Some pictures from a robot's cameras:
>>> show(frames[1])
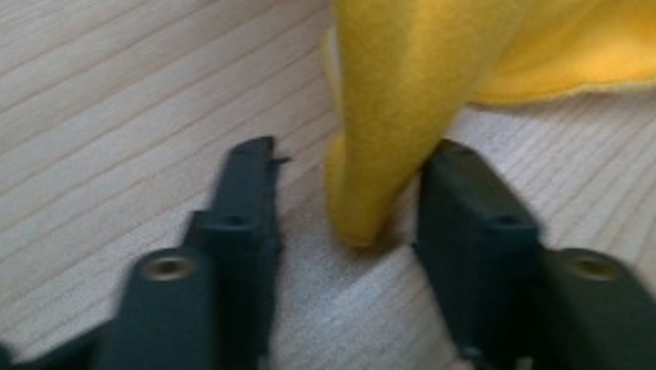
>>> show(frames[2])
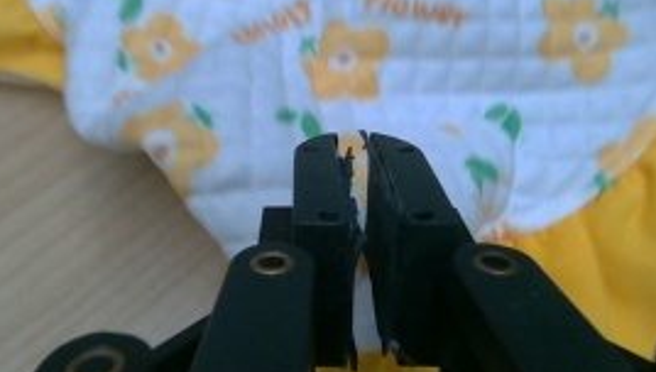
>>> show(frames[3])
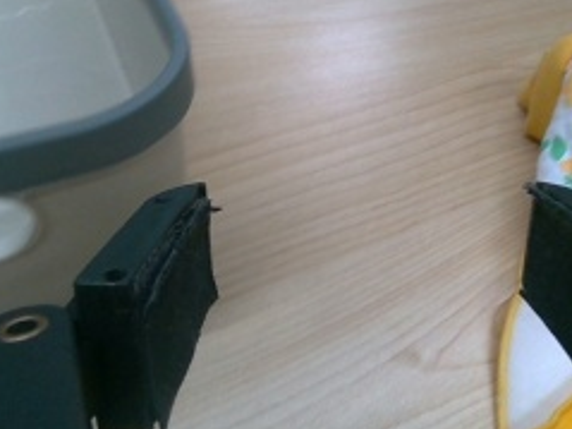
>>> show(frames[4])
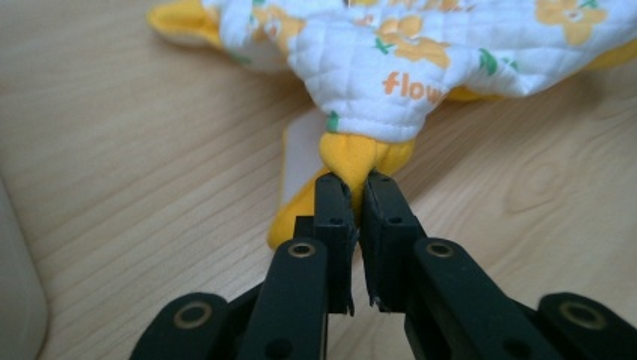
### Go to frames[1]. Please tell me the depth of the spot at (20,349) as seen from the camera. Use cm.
10.5

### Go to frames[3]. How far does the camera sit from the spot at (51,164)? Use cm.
12.9

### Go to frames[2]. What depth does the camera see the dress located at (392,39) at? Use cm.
16.9

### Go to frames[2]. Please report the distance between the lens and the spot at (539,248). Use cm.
15.7

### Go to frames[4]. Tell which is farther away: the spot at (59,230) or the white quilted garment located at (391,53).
spot at (59,230)

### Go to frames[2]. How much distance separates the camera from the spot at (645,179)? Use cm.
16.7

